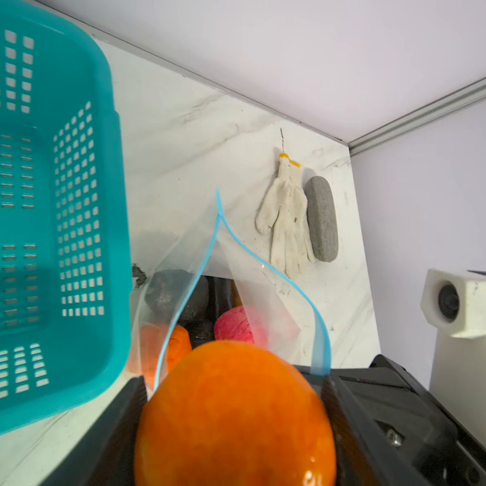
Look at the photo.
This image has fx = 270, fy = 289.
In the frame, which way do you look from the white glove to find the orange ball: down or up?
Answer:
down
If the goal is alignment with the white glove, is the correct sideways move for the gripper right or left?
Answer:
right
Would the fingertips stop short of the white glove with the gripper advancing 23 cm? Yes or no?
Answer:
yes
